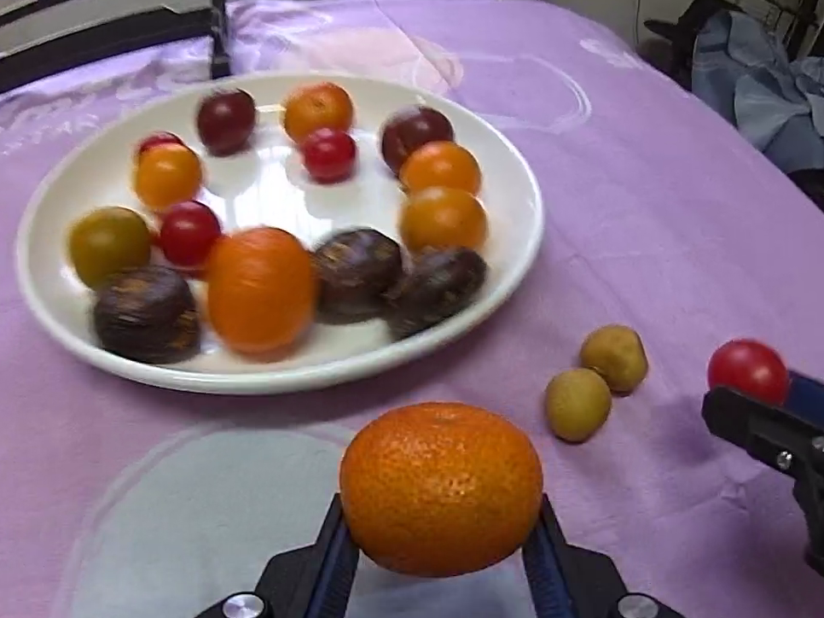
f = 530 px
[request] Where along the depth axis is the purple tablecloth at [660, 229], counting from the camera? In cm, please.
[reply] About 27.9 cm.
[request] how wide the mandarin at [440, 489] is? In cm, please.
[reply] About 4.1 cm.
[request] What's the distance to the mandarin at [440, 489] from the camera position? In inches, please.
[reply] About 3.7 in.
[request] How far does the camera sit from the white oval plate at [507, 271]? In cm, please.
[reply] About 19.9 cm.
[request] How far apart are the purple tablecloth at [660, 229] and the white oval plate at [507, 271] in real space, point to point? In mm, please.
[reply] About 138 mm.
